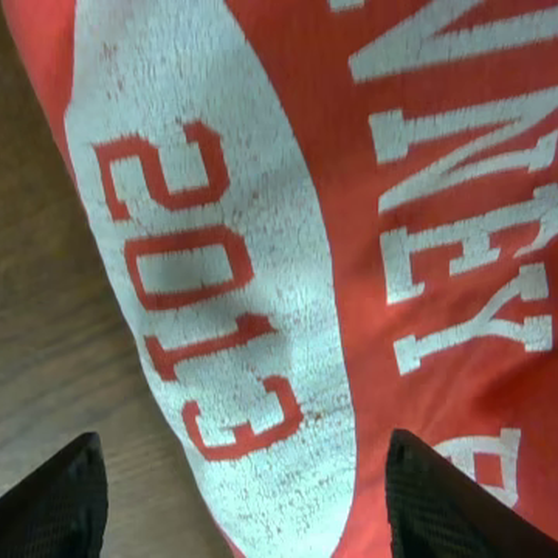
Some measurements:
Does the TCP fall short of the T-shirt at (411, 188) after 20 mm along its heading? Return JSON.
=> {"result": true}
to point at the T-shirt how must the gripper move in left right and up down
Measure in mm. Return JSON. Use signs: + is right and up.
=> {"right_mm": 35, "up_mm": 43}
